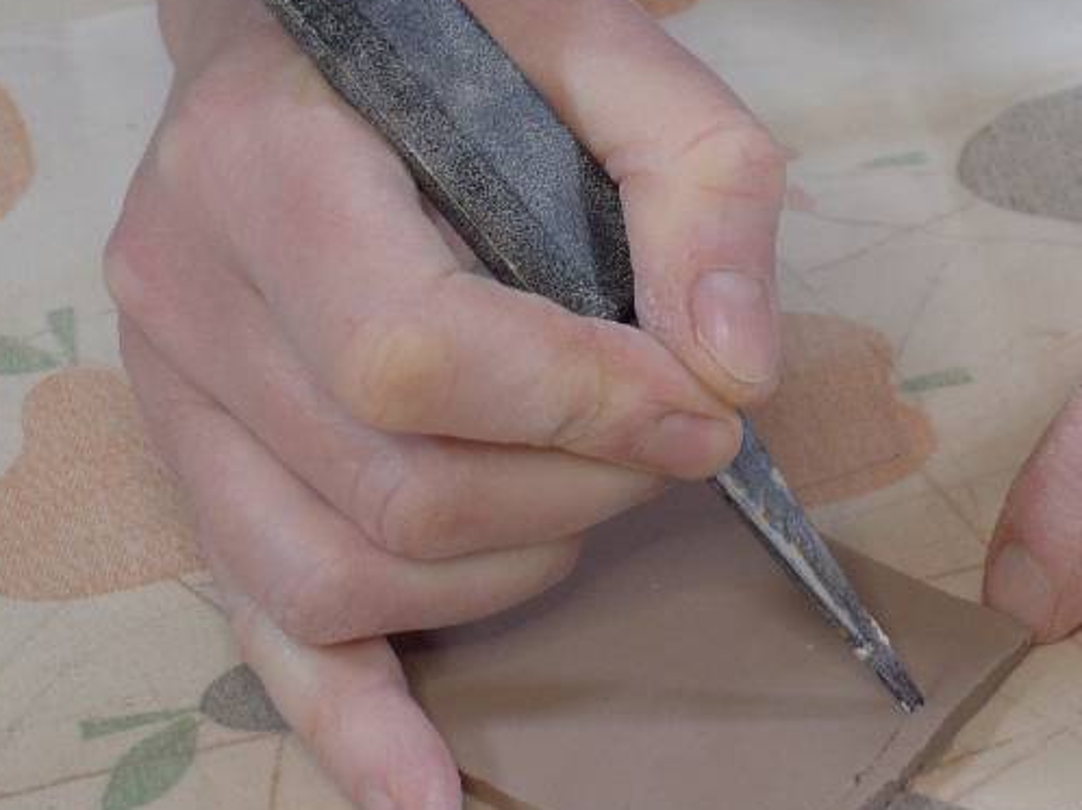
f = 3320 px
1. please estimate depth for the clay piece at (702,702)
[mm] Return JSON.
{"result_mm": 496}
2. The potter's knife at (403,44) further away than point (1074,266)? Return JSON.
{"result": false}
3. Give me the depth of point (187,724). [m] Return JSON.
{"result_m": 0.51}
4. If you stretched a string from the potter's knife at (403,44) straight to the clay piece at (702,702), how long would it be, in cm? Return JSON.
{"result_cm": 11}
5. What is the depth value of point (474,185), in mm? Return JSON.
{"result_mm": 462}
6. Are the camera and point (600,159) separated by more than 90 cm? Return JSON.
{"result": false}
